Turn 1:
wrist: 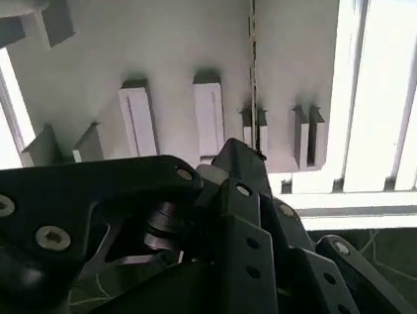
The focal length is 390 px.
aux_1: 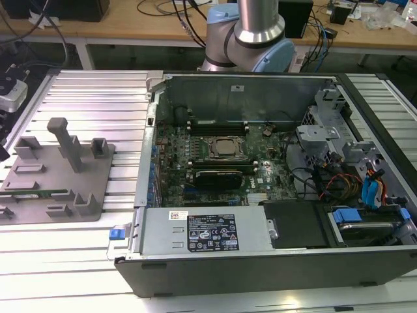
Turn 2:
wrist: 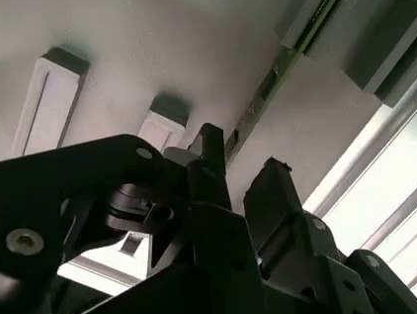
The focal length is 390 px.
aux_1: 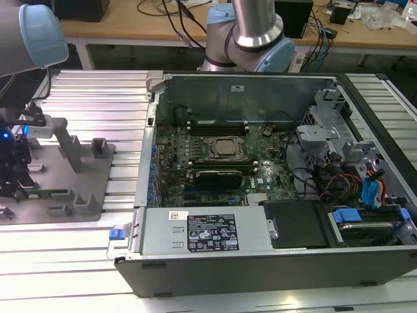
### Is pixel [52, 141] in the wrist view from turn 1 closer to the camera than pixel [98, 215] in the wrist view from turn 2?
no

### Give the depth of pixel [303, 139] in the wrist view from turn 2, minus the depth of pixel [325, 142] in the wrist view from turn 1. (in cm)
-8.8 centimetres

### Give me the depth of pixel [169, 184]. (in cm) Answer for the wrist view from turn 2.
11.1 centimetres

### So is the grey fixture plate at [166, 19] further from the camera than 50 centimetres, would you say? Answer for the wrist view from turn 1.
no

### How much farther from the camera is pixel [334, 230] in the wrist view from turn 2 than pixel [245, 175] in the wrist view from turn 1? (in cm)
7.2 centimetres

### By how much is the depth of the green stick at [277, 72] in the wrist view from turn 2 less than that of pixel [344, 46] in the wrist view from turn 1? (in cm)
9.3 centimetres

